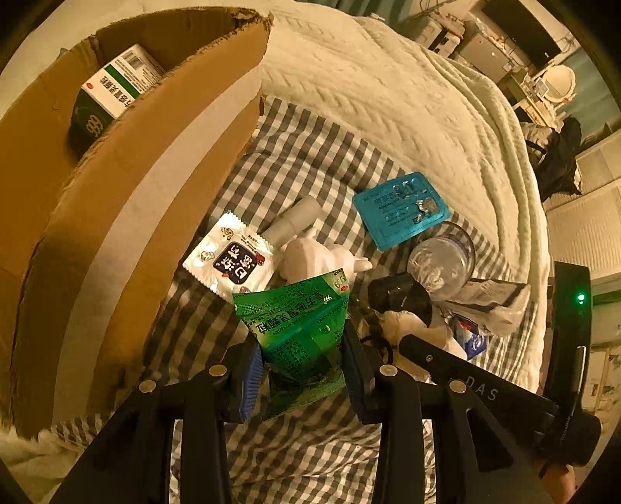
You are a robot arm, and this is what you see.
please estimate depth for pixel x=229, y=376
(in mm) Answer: 72 mm
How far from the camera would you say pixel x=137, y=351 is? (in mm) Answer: 107 mm
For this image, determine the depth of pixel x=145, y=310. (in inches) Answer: 4.3 in
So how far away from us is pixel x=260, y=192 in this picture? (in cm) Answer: 21.3 cm
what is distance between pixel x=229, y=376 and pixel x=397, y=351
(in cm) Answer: 14.4 cm
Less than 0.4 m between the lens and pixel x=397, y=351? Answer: Yes
